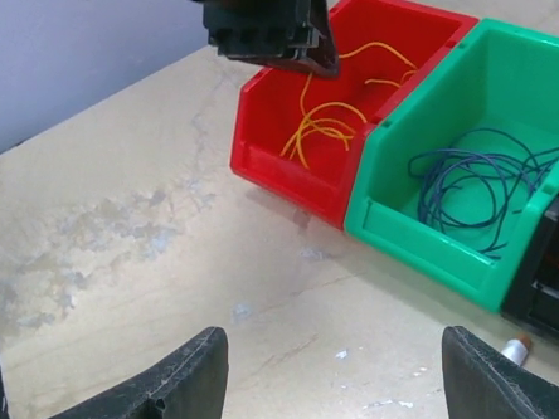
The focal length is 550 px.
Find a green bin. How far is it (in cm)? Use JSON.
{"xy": [526, 83], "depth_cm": 40.0}
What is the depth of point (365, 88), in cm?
49.8
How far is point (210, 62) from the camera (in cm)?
57.8
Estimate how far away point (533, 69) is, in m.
0.388
